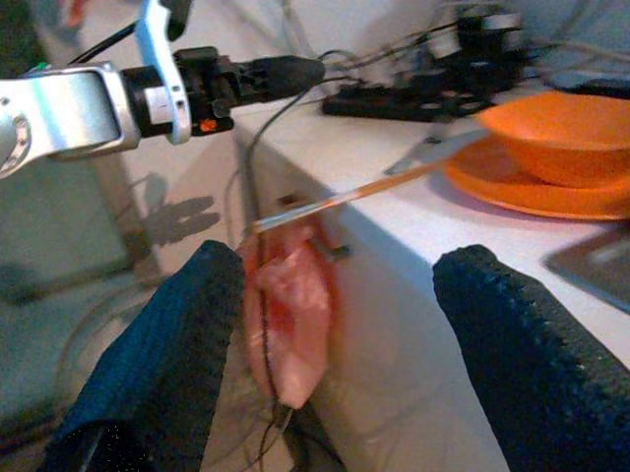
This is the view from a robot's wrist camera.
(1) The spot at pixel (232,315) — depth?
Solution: Roughly 9.7cm from the viewpoint.
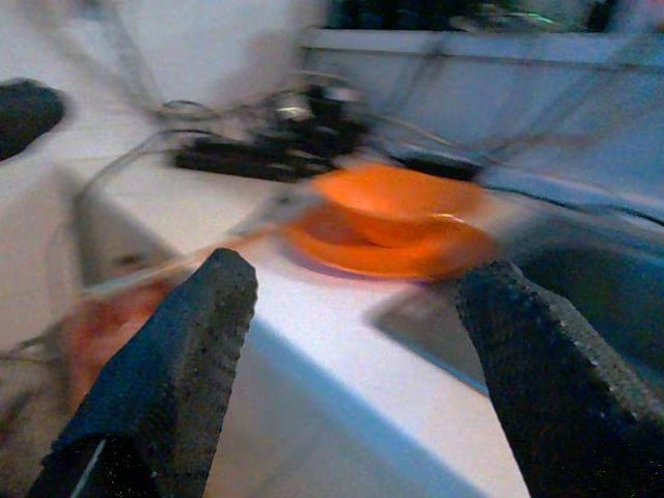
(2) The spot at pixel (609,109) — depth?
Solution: Roughly 57.0cm from the viewpoint.
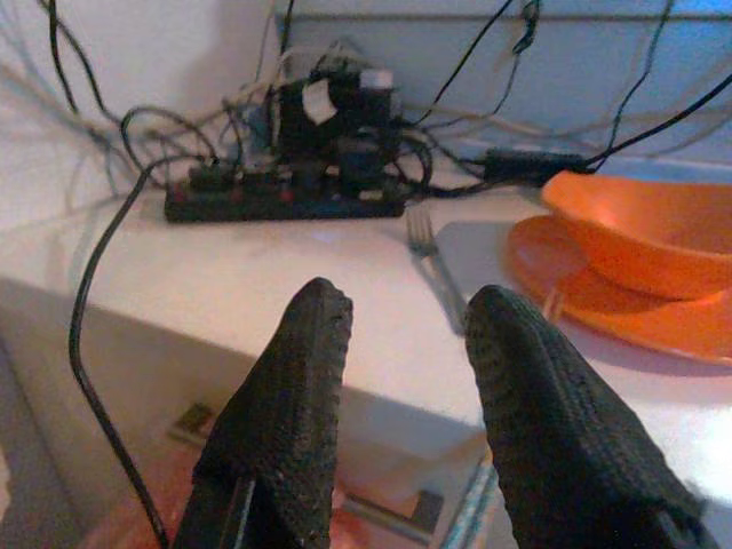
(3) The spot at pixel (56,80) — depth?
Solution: Roughly 45.1cm from the viewpoint.
